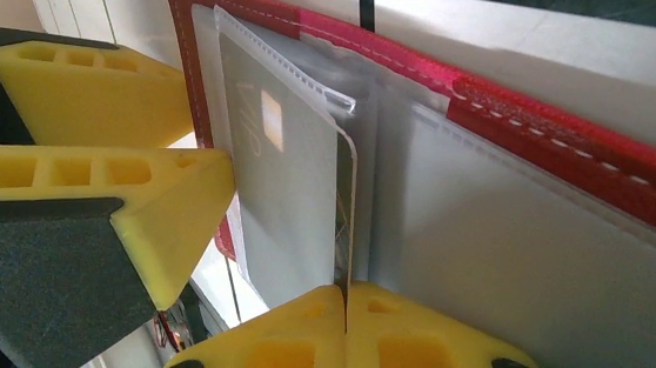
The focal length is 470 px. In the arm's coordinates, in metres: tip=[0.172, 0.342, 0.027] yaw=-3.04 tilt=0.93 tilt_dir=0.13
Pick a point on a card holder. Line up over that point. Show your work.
Card holder: pixel (535, 225)
Where the gripper would land: (387, 284)
Gap right in the image ≈ 0.028 m
Gap up in the image ≈ 0.032 m
Image right, in the arm's axes = (cos(yaw), sin(yaw)) = (cos(-3.04), sin(-3.04)) = (-0.995, -0.101)
Image up, in the arm's axes = (-sin(yaw), cos(yaw)) = (0.101, -0.995)
Move = gap right × image right + gap up × image up = 0.028 × (-0.995, -0.101) + 0.032 × (0.101, -0.995) = (-0.025, -0.035) m
Goal = tip + move = (0.172, 0.342) + (-0.025, -0.035) = (0.147, 0.307) m
Length of the move = √((-0.025)² + (-0.035)²) = 0.043 m
Lined up before the move (within 0.02 m)? 0.043 ≥ 0.02, so no
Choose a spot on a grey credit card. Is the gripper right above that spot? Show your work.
Grey credit card: pixel (283, 139)
Where the gripper would land: (387, 284)
Gap right in the image ≈ -0.025 m
Gap up in the image ≈ 0.028 m
Image right, in the arm's axes = (cos(yaw), sin(yaw)) = (cos(-3.04), sin(-3.04)) = (-0.995, -0.101)
Image up, in the arm's axes = (-sin(yaw), cos(yaw)) = (0.101, -0.995)
Move = gap right × image right + gap up × image up = -0.025 × (-0.995, -0.101) + 0.028 × (0.101, -0.995) = (0.028, -0.025) m
Goal = tip + move = (0.172, 0.342) + (0.028, -0.025) = (0.200, 0.317) m
Length of the move = √(0.028² + (-0.025)²) = 0.038 m
Lined up (within 0.02 m)? 0.038 ≥ 0.02, so no
